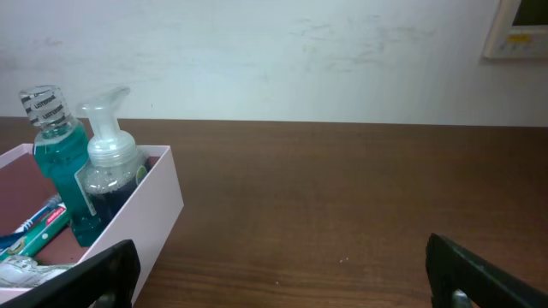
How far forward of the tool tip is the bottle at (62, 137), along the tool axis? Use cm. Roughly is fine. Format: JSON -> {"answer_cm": 17}
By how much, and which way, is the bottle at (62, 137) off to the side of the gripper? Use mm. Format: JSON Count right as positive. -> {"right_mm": -203}
